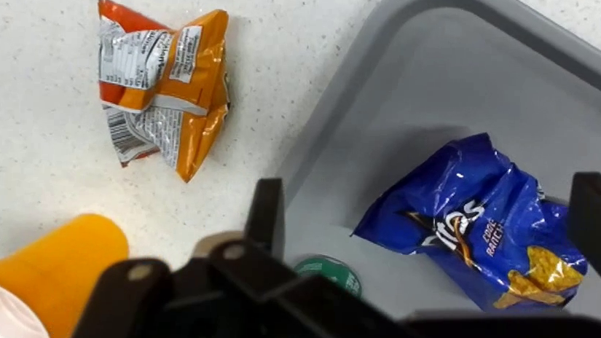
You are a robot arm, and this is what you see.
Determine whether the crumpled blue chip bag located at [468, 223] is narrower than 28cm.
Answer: Yes.
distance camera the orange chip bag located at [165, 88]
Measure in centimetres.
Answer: ~34.2cm.
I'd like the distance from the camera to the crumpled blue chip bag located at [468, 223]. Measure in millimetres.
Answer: ~334mm.
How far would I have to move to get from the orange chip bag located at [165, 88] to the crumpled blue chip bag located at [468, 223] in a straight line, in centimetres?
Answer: ~21.0cm.
